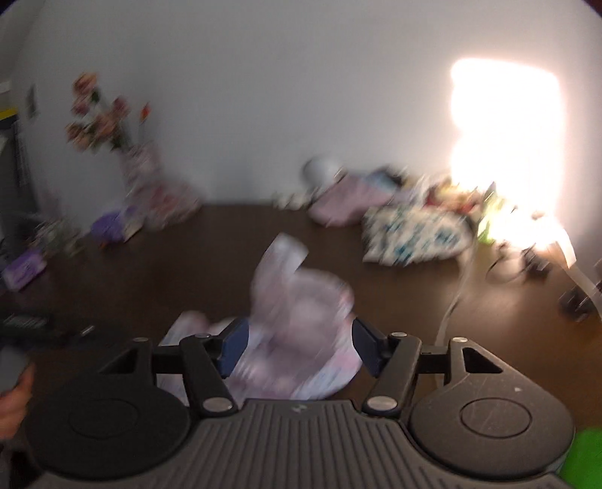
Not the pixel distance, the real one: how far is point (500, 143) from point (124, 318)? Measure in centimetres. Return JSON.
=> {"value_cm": 89.4}
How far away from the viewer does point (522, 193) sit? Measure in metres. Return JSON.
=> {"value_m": 0.424}
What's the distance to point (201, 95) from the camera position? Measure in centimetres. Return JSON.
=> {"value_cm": 67.3}
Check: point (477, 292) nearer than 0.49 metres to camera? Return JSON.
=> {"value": true}
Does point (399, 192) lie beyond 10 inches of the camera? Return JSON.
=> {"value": true}
